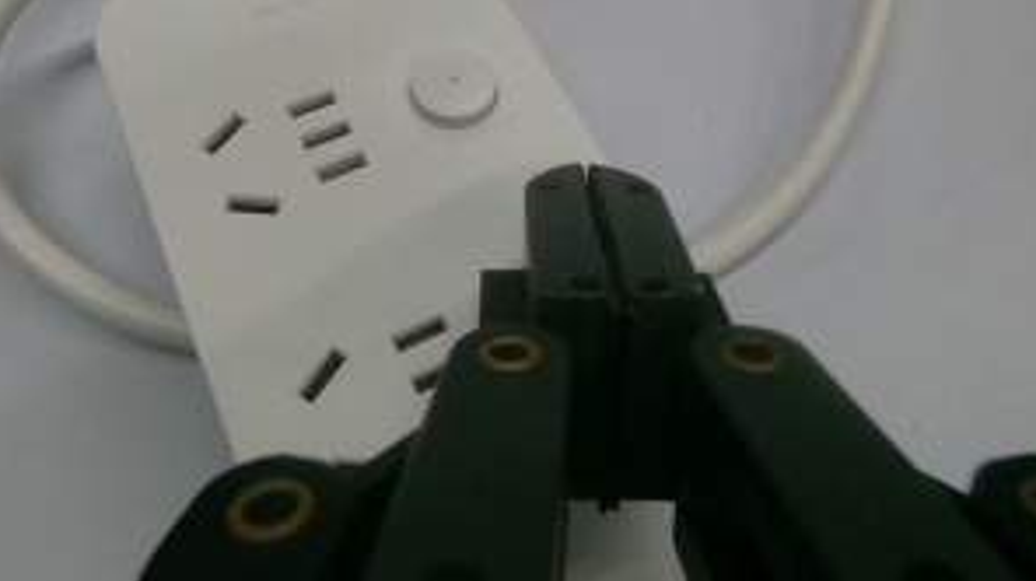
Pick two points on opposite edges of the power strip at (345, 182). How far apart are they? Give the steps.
Real size ≈ 6.6 cm
Edges: (165, 245), (568, 105)
Size in the image = √((568 − 165)² + (245 − 105)²) = 427 px
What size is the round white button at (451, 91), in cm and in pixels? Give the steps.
Real size ≈ 1.4 cm
Edges: (411, 91), (495, 91)
Size in the image = 495 − 411 = 84 px
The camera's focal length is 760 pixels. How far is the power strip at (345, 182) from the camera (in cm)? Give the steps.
Depth = focal length × real size / size in the image = 760 × 6.6 / 427 = 11.7 cm
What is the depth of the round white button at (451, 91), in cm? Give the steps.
Depth = focal length × real size / size in the image = 760 × 1.4 / 84 = 12.7 cm
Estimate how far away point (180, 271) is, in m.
0.11
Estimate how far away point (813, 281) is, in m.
0.16
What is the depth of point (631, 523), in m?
0.08
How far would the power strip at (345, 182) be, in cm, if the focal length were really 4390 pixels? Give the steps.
Depth = focal length × real size / size in the image = 4390 × 6.6 / 427 = 67.9 cm
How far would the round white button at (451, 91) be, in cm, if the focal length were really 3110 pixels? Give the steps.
Depth = focal length × real size / size in the image = 3110 × 1.4 / 84 = 51.8 cm
